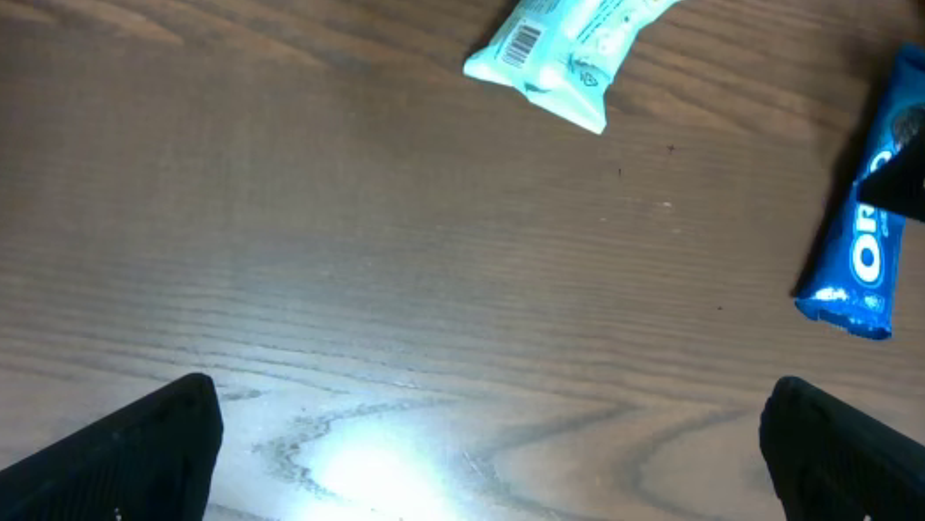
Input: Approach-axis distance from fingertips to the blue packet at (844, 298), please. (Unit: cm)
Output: 23 centimetres
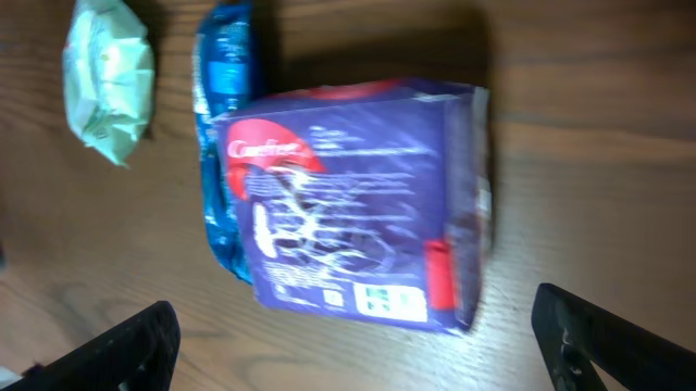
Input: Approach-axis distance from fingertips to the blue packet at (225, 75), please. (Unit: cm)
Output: 14 centimetres
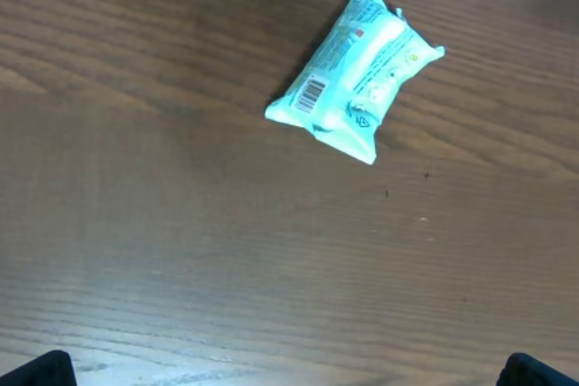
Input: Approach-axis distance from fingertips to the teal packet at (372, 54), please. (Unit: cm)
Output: 27 centimetres
